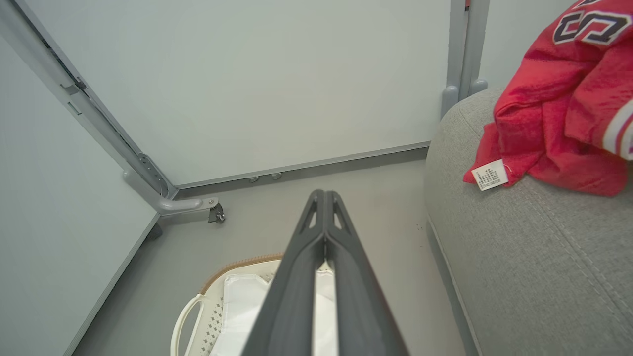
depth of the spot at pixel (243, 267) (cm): 49.5
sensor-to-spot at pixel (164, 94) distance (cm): 67.9
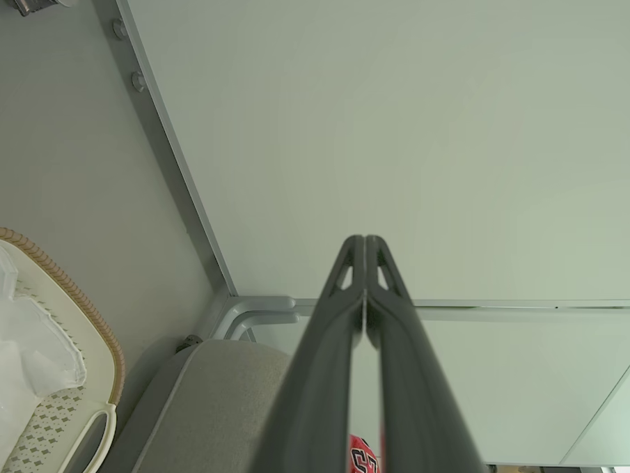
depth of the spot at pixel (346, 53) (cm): 58.2
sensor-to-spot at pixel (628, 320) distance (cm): 67.7
